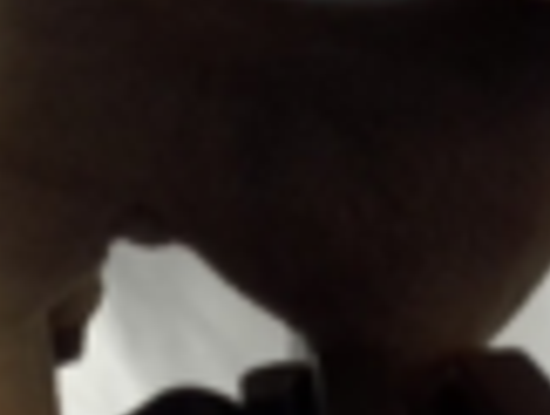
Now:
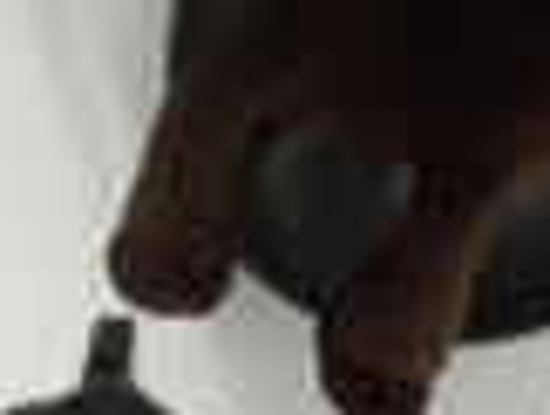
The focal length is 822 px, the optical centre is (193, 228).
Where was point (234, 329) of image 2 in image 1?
hidden
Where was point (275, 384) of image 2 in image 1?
hidden
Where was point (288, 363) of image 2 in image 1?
hidden
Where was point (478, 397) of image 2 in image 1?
hidden
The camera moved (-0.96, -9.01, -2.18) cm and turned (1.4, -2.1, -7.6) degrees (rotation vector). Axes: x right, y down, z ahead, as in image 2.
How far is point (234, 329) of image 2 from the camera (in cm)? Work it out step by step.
Same point in image 1: hidden, so can't triangulate
Estimated depth: about 34.7 cm
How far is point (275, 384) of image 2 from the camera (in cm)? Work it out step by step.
Same point in image 1: hidden, so can't triangulate
Estimated depth: about 34.9 cm
